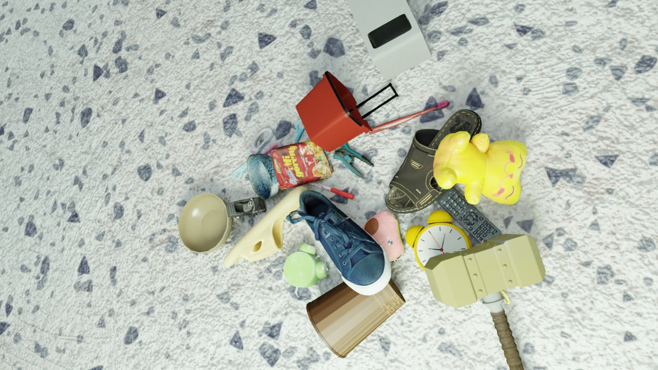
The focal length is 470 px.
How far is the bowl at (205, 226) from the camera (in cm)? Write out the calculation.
Edges: (205, 192), (205, 252)
Real size across the view: about 15.1 cm
Apparent size = 252 - 192 = 60 px
Distance = focal length * real size / apparent size = 470 * 15.1 / 60 = 118.3 cm
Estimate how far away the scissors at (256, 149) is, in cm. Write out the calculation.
Edges: (228, 177), (272, 139)
Real size across the view: about 14.8 cm
Apparent size = sqrt((272 - 228)^2 + (177 - 139)^2) = 58 px
Distance = focal length * real size / apparent size = 470 * 14.8 / 58 = 119.9 cm
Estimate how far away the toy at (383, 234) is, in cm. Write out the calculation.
Edges: (373, 216), (403, 253)
Real size across the view: about 10.2 cm
Apparent size = sqrt((403 - 373)^2 + (253 - 216)^2) = 48 px
Distance = focal length * real size / apparent size = 470 * 10.2 / 48 = 99.9 cm
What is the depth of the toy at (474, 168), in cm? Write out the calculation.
Edges: (432, 166), (524, 166)
Real size across the view: about 17.7 cm
Apparent size = 524 - 432 = 92 px
Distance = focal length * real size / apparent size = 470 * 17.7 / 92 = 90.4 cm
